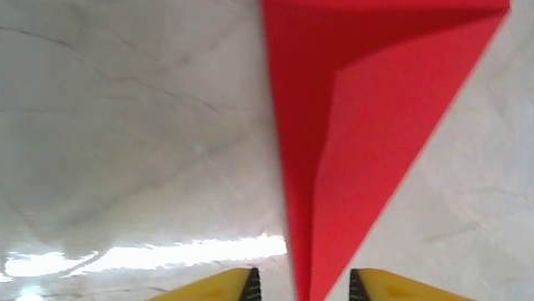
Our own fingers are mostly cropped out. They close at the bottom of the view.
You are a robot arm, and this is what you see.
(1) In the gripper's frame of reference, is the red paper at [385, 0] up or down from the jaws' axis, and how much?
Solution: Move the gripper 1.8 in up.
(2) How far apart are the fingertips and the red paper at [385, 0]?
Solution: That's about 3.6 in.
